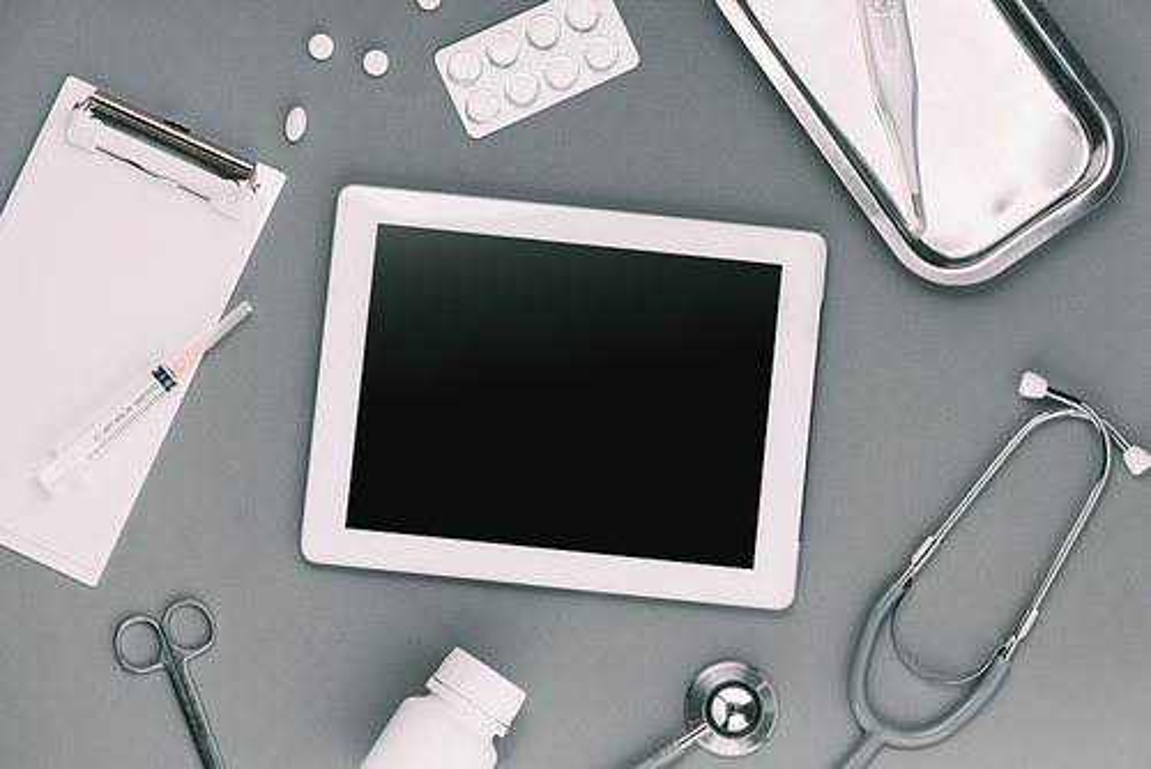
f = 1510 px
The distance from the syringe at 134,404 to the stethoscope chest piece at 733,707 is 0.332 meters.
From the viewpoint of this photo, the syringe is 0.746 meters away.
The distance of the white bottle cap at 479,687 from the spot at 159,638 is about 0.167 meters.
